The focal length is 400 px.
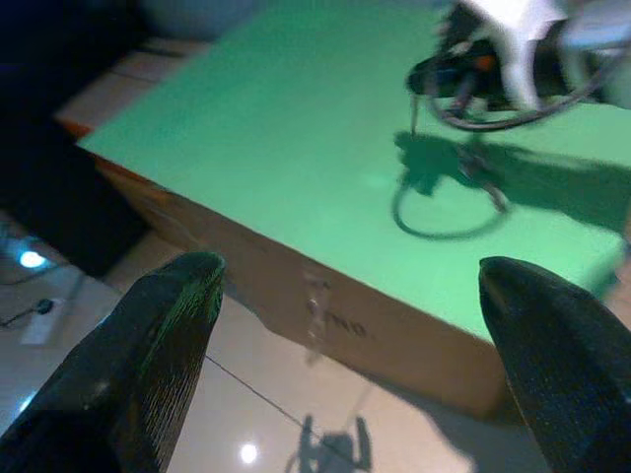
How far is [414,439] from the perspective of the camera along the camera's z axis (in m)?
0.747

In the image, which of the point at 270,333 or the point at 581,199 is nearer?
the point at 581,199

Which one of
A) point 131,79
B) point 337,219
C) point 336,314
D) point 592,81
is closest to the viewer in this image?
point 592,81

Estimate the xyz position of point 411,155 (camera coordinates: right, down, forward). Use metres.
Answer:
(0.090, -0.088, 0.404)

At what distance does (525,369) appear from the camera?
78mm

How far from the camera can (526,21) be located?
0.778ft

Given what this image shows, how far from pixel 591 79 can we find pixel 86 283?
119.4cm

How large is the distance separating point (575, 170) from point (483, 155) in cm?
7.8

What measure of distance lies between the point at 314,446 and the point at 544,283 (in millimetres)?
796

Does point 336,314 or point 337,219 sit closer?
point 337,219

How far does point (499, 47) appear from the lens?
0.818ft

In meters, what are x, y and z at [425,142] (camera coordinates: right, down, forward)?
(0.106, -0.102, 0.411)

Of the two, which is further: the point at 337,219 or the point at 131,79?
the point at 131,79

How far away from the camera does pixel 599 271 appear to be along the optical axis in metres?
0.297

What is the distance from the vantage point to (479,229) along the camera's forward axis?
0.338 meters

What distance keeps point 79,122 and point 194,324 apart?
0.895 metres

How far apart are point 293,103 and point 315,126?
0.058 metres

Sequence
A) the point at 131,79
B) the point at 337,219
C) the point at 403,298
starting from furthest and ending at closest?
the point at 131,79 → the point at 337,219 → the point at 403,298

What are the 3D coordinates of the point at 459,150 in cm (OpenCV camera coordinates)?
(13.6, -9.1, 39.5)

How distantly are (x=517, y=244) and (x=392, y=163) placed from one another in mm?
143

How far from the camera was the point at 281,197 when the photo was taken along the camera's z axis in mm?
400

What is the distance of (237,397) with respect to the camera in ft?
2.766

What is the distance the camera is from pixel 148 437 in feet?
0.213
